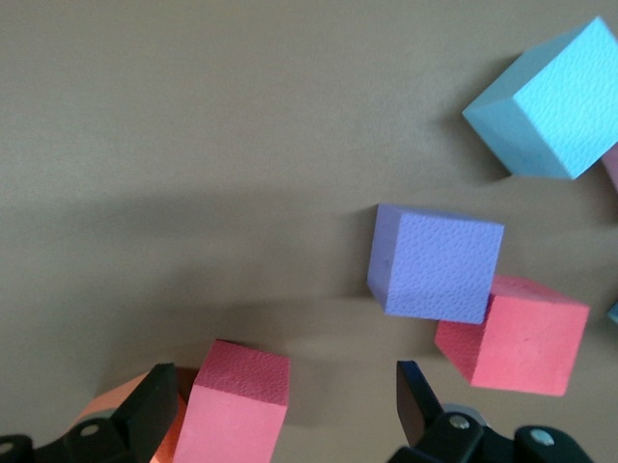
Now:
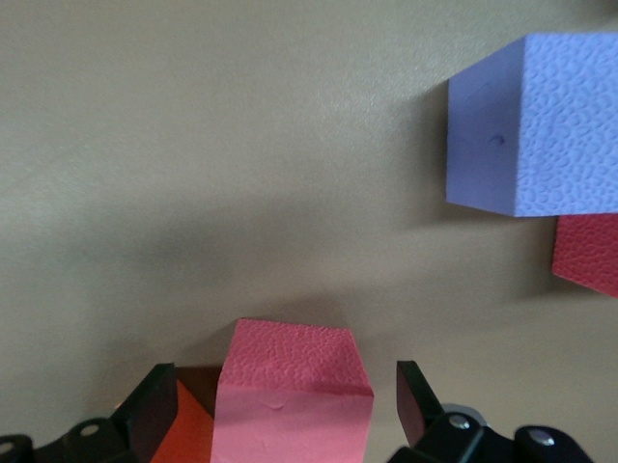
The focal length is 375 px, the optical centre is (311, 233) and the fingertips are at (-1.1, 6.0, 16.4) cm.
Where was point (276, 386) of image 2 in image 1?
[228, 391]
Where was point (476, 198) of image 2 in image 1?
[376, 291]
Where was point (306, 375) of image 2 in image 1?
[249, 387]
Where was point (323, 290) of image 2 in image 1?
[275, 328]
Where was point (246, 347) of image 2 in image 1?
[215, 362]
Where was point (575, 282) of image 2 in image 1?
[446, 354]
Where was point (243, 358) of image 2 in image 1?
[212, 369]
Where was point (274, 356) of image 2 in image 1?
[232, 371]
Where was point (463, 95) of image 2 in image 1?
[381, 222]
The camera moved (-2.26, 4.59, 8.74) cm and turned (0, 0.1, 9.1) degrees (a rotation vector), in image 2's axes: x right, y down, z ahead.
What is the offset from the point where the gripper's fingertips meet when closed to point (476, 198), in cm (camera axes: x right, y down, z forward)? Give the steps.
Match in image 1: (376, 291)
Lens distortion: small
With the camera's turn undone = (376, 291) rotated by (0, -0.1, -9.1) degrees = (384, 280)
Parallax in x = 384 − 476 = -92 px
Pixels from centre = 384 − 311 = 73 px
Depth = (focal length × move right − pixels from centre × move ahead) / parallax = (375 × (-2.26) − 73 × 8.74) / (-92) = (-847.5 − 638.02) / (-92) = -1485.52 / (-92) = 16.1 cm
Right of the camera = (x − centre x) × depth / focal length = (476 − 311) × 16.1 / 375 = 7.1 cm
Down from the camera = (y − centre y) × depth / focal length = (198 − 233) × 16.1 / 375 = -1.5 cm
From the fingertips = (right, down, depth) − fingertips = (7.1, -1.5, 16.1) − (-1.1, 6.0, 16.4) = (8.2, -7.5, -0.3) cm
Would the fingertips close on that exact spot? no
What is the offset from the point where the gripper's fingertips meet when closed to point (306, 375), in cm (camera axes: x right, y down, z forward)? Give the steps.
Match in image 1: (249, 387)
Lens distortion: small
With the camera's turn undone = (249, 387) rotated by (0, -0.1, -9.1) degrees = (273, 395)
Parallax in x = 273 − 306 = -33 px
Pixels from centre = 273 − 311 = -38 px
Depth = (focal length × move right − pixels from centre × move ahead) / parallax = (375 × (-2.26) − (-38) × 8.74) / (-33) = (-847.5 − (-332.12)) / (-33) = -515.38 / (-33) = 15.6 cm
Right of the camera = (x − centre x) × depth / focal length = (306 − 311) × 15.6 / 375 = -0.2 cm
Down from the camera = (y − centre y) × depth / focal length = (375 − 233) × 15.6 / 375 = 5.9 cm
From the fingertips = (right, down, depth) − fingertips = (-0.2, 5.9, 15.6) − (-1.1, 6.0, 16.4) = (0.9, -0.1, -0.8) cm
Would the fingertips close on that exact spot? yes
